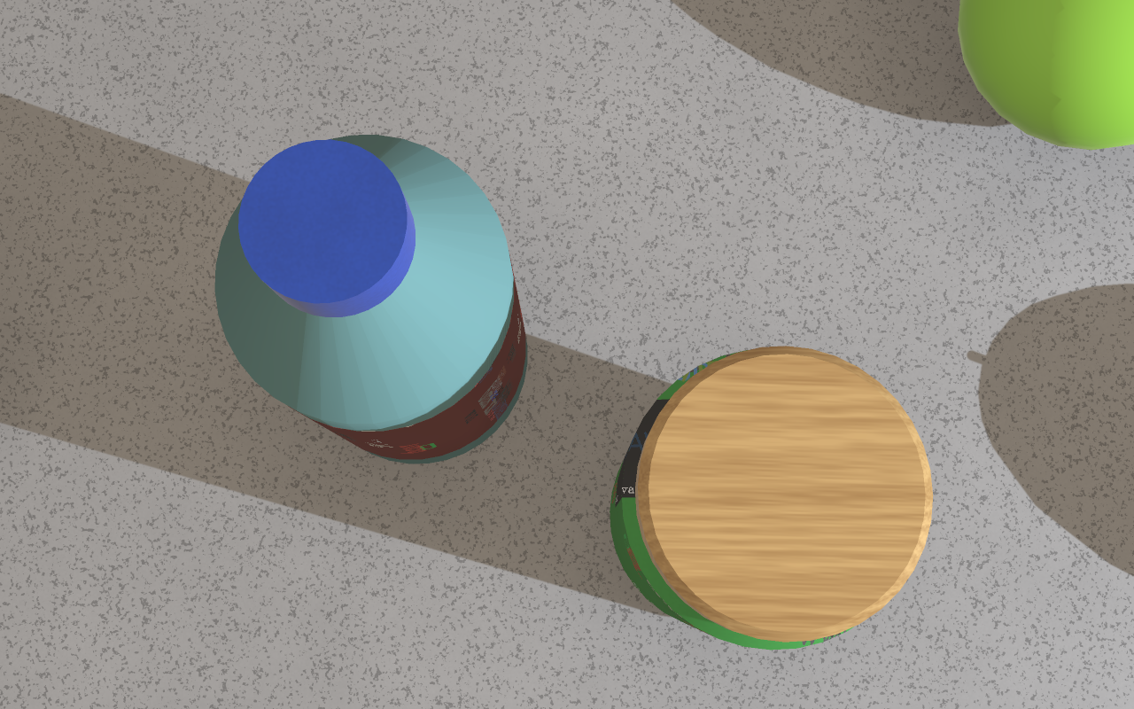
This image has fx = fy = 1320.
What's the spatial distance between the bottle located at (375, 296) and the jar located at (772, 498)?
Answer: 3.4in
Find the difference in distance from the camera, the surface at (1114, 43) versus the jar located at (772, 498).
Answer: 2.9in
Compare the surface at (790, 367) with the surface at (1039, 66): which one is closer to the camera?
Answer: The surface at (790, 367)
